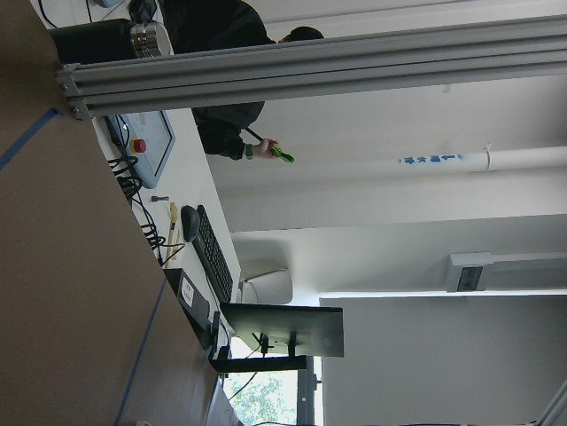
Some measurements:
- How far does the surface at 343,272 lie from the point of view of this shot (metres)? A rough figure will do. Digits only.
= 2.8
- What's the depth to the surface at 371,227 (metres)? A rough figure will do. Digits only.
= 2.4
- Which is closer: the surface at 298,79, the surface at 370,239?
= surface at 298,79
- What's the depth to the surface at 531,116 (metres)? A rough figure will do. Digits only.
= 2.6
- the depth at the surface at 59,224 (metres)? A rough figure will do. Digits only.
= 0.5
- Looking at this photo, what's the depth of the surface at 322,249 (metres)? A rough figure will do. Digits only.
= 2.6
